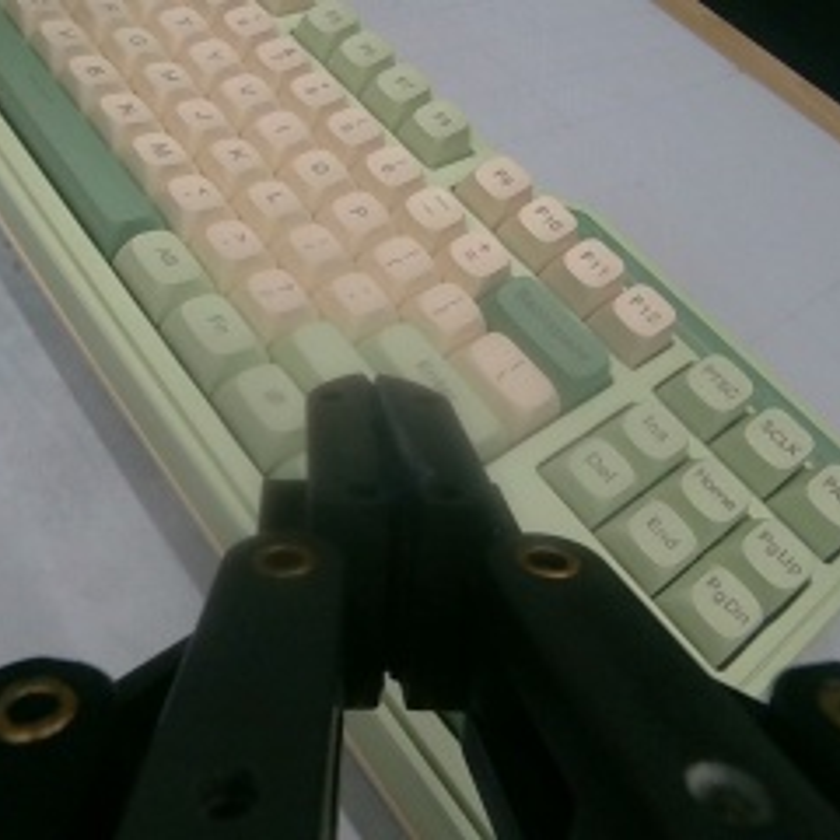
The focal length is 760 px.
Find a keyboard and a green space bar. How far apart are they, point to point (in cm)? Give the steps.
Keyboard: at (281, 236), depth ≈ 20.0 cm
Green space bar: at (113, 208), depth ≈ 19.2 cm
Difference across the image ≈ 4.3 cm
Depth difference = 20.0 - 19.2 = 0.8 cm
Total distance = sqrt(difference across the image^2 + depth difference^2) = sqrt(4.3^2 + 0.8^2) = 4.4 cm
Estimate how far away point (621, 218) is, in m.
0.295
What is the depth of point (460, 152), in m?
0.235
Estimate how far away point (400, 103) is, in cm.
23.4
